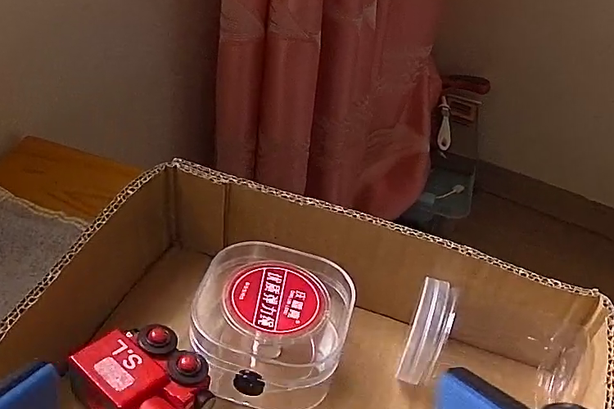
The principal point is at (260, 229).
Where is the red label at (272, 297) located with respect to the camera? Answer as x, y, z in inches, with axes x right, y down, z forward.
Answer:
(0.4, 1.3, 11.2)
